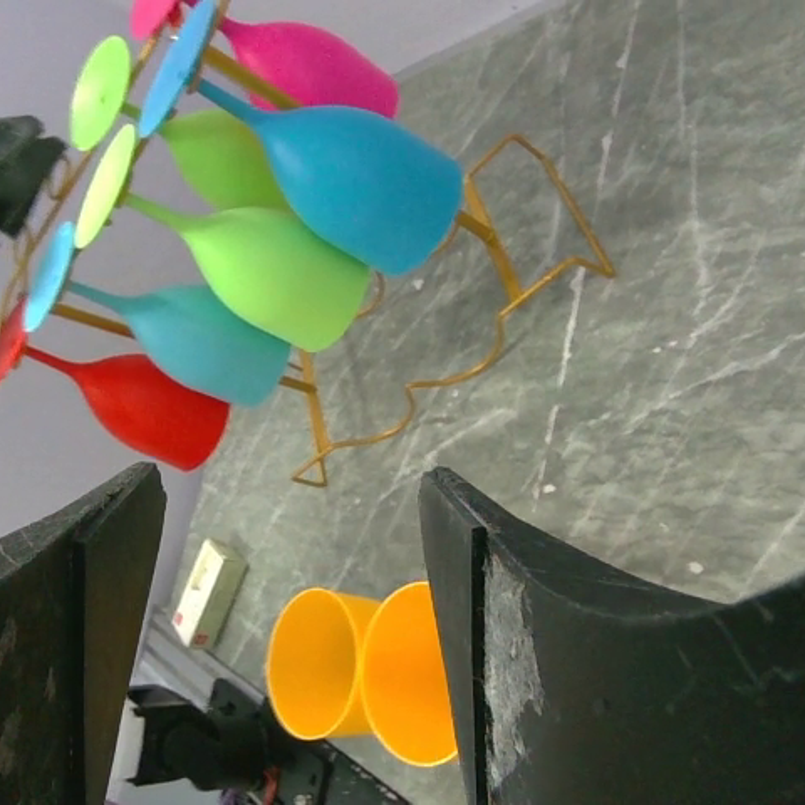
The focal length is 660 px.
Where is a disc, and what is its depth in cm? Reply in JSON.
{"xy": [99, 93], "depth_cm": 42.6}
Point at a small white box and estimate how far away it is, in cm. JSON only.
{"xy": [215, 577], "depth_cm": 72.9}
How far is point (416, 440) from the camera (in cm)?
59.7
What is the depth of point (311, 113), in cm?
35.4
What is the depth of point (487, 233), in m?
0.514
